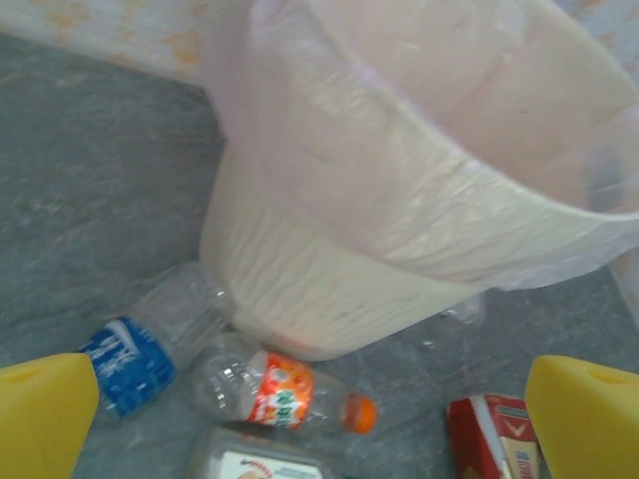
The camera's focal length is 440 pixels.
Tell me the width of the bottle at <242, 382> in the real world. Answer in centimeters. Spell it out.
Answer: five centimetres
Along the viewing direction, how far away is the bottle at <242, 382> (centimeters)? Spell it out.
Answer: thirty-three centimetres
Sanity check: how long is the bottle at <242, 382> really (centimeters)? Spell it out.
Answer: fifteen centimetres
